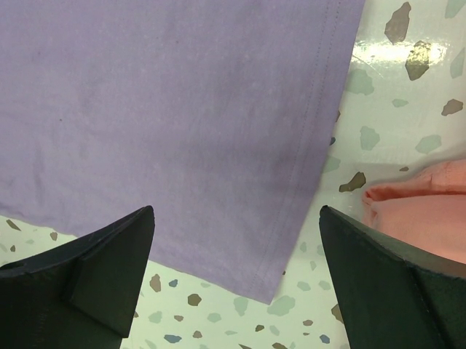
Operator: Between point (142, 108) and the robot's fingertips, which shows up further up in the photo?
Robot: point (142, 108)
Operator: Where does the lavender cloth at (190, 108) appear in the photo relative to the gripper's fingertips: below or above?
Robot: above
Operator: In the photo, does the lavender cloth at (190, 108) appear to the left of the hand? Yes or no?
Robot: yes
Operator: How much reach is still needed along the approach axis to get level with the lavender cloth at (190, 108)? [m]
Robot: 0.088
